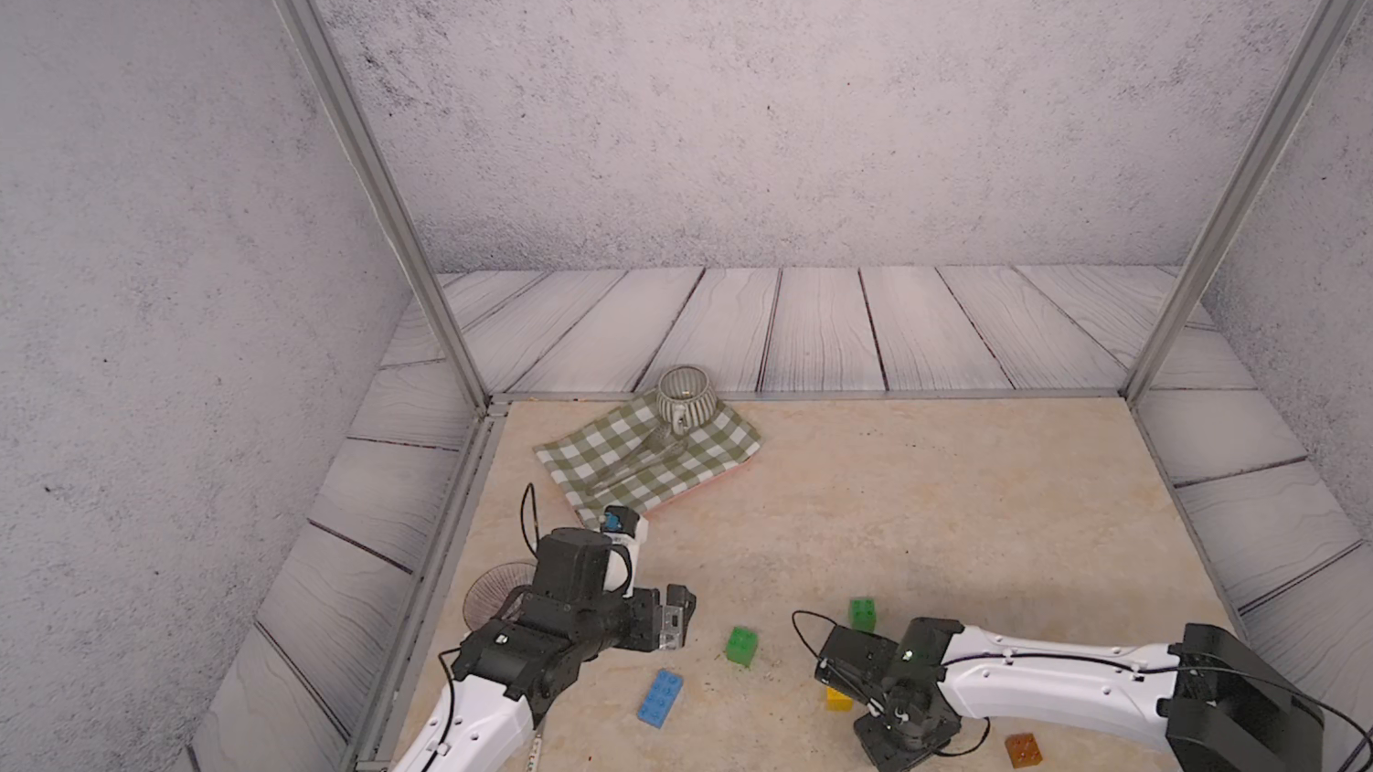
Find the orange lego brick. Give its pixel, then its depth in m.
(1022, 749), 0.827 m
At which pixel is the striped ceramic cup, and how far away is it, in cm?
(686, 400), 113.1 cm
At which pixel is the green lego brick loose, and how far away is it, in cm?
(740, 643), 90.0 cm
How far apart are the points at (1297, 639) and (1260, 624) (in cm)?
6.5
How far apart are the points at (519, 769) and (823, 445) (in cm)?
65.2
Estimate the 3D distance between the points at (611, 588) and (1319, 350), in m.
0.896
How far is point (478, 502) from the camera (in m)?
1.095
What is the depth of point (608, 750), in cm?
85.0
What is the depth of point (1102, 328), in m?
1.177
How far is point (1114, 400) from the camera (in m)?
1.244
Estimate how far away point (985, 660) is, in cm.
56.3
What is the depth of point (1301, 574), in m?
0.888
